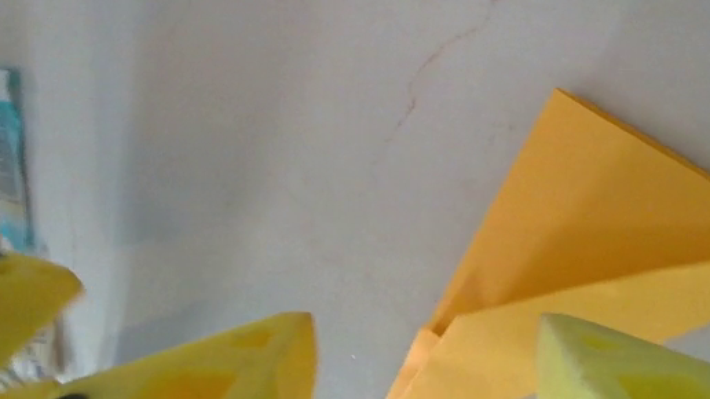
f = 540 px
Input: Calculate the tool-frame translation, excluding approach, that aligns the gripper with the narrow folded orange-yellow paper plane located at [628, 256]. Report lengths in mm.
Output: 62 millimeters right / 31 millimeters down
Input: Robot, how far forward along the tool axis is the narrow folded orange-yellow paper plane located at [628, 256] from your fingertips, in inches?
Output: ~2.5 inches
